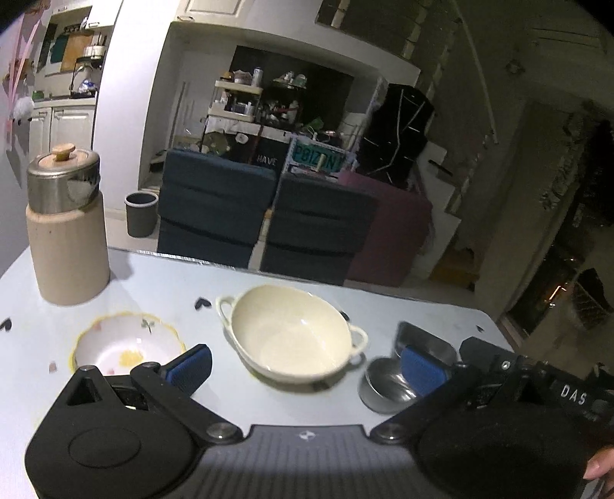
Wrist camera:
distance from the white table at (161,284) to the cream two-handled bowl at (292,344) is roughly 25 cm
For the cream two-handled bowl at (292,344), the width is 18 cm.
